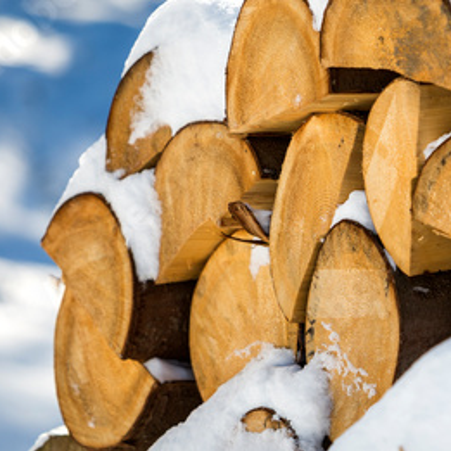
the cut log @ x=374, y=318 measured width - 16 cm
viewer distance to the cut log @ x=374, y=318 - 128 cm
